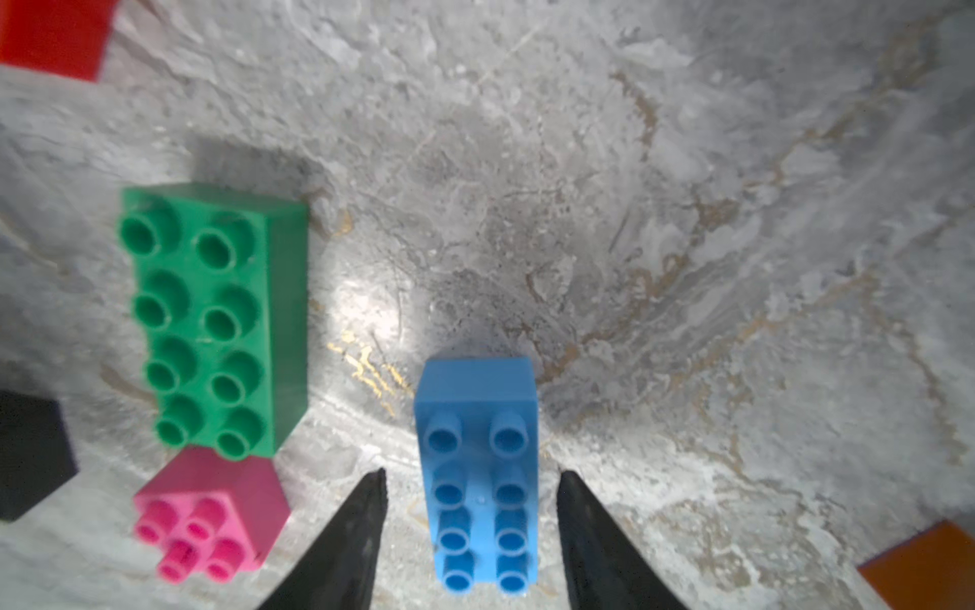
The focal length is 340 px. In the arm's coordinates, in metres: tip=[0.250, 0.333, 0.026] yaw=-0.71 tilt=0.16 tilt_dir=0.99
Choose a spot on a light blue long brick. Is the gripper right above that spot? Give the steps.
Light blue long brick: at (478, 506)
Spot straight below the gripper: (475, 493)
Offset right in the image ~ 0.001 m
Offset up in the image ~ 0.001 m
Image right, in the arm's axes = (cos(yaw), sin(yaw)) = (cos(-0.71), sin(-0.71)) = (0.758, -0.652)
Image up, in the arm's axes = (-sin(yaw), cos(yaw)) = (0.652, 0.758)
Move = offset right * image right + offset up * image up = 0.001 * (0.758, -0.652) + 0.001 * (0.652, 0.758) = (0.001, 0.000) m
Target = tip + move = (0.250, 0.333) + (0.001, 0.000) = (0.251, 0.333) m
Distance to move = sqrt(0.001**2 + 0.000**2) = 0.001 m
Lined up (within 0.02 m)? 0.001 < 0.02, so yes
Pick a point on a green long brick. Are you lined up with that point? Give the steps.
Green long brick: at (210, 317)
Spot straight below the gripper: (475, 493)
Offset right in the image ~ -0.062 m
Offset up in the image ~ 0.049 m
Image right, in the arm's axes = (cos(yaw), sin(yaw)) = (cos(-0.71), sin(-0.71)) = (0.758, -0.652)
Image up, in the arm's axes = (-sin(yaw), cos(yaw)) = (0.652, 0.758)
Move = offset right * image right + offset up * image up = -0.062 * (0.758, -0.652) + 0.049 * (0.652, 0.758) = (-0.015, 0.078) m
Target = tip + move = (0.250, 0.333) + (-0.015, 0.078) = (0.235, 0.411) m
Distance to move = sqrt((-0.015)**2 + 0.078**2) = 0.079 m
Lined up (within 0.02 m)? 0.079 >= 0.02, so no
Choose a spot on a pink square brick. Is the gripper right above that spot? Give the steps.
Pink square brick: at (210, 512)
Spot straight below the gripper: (475, 493)
Offset right in the image ~ -0.078 m
Offset up in the image ~ -0.010 m
Image right, in the arm's axes = (cos(yaw), sin(yaw)) = (cos(-0.71), sin(-0.71)) = (0.758, -0.652)
Image up, in the arm's axes = (-sin(yaw), cos(yaw)) = (0.652, 0.758)
Move = offset right * image right + offset up * image up = -0.078 * (0.758, -0.652) + (-0.010) * (0.652, 0.758) = (-0.066, 0.043) m
Target = tip + move = (0.250, 0.333) + (-0.066, 0.043) = (0.184, 0.376) m
Distance to move = sqrt((-0.066)**2 + 0.043**2) = 0.079 m
Lined up (within 0.02 m)? 0.079 >= 0.02, so no
